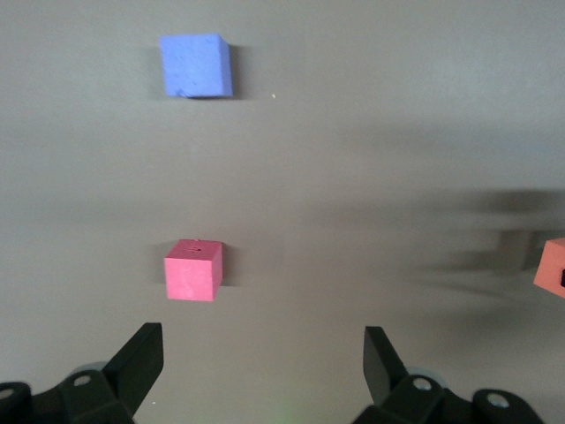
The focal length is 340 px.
Would a gripper entering from the left border of the photo reach the red-pink cube seen at column 192, row 262 sooner than one entering from the right border? Yes.
If you flipped this picture across its horizontal axis, on which side of the purple-blue cube seen at column 197, row 70 would the orange block seen at column 550, row 276 be: right or left? Right.
Scanning the image column by column from left to right, which do you reach first, the red-pink cube seen at column 192, row 262 or the orange block seen at column 550, row 276? The red-pink cube.
If the gripper swept sideways toward the purple-blue cube seen at column 197, row 70, which of its sides, left or right, would the gripper reach first, as seen from the camera? Right.
